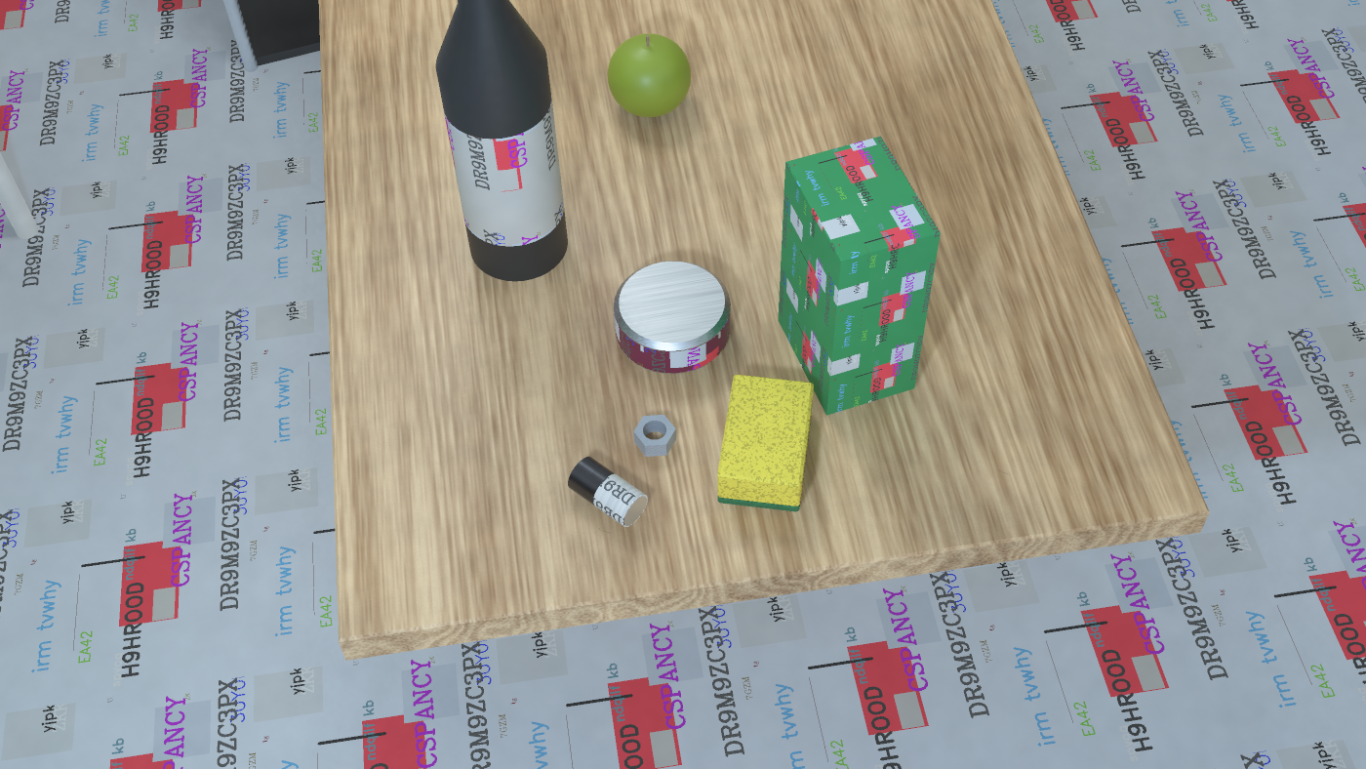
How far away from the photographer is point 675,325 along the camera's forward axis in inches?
44.45

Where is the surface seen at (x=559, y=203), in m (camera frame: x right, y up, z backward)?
(-0.092, 0.135, -1.174)

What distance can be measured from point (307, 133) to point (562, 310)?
3.716ft

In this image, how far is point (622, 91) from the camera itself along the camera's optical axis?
50.02 inches

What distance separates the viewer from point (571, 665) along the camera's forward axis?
1.694 m

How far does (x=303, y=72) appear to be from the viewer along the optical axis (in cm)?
226.5

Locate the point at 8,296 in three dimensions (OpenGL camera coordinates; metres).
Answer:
(-0.865, 0.113, -2.021)

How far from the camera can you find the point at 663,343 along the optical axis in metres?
1.120

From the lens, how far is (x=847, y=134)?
4.237ft

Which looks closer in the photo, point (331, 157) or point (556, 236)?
point (556, 236)

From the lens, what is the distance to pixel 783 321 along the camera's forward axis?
3.803ft

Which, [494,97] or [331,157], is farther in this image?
[331,157]

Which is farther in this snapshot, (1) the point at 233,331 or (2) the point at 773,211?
(1) the point at 233,331

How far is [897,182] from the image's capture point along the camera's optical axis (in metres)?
1.027

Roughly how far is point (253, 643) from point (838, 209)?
985 mm

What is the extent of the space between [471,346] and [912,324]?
1.071 ft

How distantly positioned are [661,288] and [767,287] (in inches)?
3.61
